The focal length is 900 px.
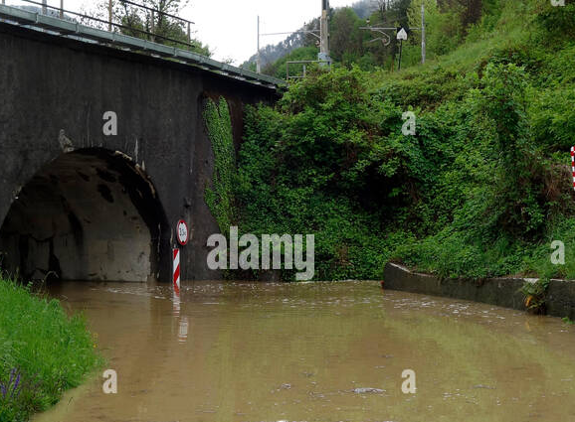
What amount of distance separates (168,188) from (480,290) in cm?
1028

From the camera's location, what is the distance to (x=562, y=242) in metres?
18.8

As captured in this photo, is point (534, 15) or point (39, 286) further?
point (534, 15)

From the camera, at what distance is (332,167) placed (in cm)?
3016

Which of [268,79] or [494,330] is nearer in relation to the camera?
[494,330]

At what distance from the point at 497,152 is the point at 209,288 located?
8.72 metres

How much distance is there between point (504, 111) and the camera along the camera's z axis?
20.8 m

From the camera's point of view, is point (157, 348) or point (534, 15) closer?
point (157, 348)

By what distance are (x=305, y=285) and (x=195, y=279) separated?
11.2ft

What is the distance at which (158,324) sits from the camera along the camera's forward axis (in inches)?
662

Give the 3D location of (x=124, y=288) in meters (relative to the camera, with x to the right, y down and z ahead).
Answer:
(-4.60, 2.20, 25.34)

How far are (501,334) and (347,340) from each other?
2642 millimetres

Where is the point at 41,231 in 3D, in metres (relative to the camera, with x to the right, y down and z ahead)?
(-7.87, 0.67, 28.74)

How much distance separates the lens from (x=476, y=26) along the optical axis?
5178 cm

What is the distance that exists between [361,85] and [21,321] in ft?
69.4

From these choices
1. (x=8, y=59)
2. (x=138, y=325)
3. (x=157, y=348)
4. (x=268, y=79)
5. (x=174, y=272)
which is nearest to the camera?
(x=157, y=348)

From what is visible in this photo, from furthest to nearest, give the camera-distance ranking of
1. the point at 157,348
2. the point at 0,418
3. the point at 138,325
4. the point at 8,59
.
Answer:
1. the point at 8,59
2. the point at 138,325
3. the point at 157,348
4. the point at 0,418

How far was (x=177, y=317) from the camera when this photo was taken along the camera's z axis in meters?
18.1

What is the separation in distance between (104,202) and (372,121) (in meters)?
9.50

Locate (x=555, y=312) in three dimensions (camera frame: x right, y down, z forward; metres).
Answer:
(5.02, 1.91, 17.00)

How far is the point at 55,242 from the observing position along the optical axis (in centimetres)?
2869

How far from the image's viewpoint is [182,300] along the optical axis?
21.8 m

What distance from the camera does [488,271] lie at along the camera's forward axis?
67.1 ft
